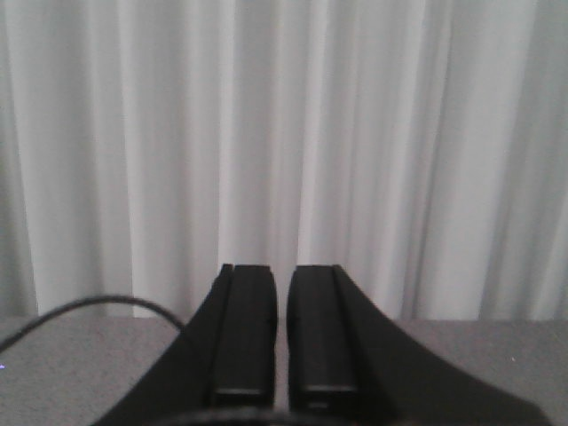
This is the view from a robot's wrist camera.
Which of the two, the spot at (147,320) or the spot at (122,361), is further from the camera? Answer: the spot at (147,320)
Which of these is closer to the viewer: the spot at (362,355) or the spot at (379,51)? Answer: the spot at (362,355)
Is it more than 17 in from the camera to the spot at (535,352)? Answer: yes
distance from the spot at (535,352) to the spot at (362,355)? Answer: roughly 28.3 in
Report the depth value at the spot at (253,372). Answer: roughly 3.0 in
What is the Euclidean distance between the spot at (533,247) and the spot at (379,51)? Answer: roughly 16.1 in
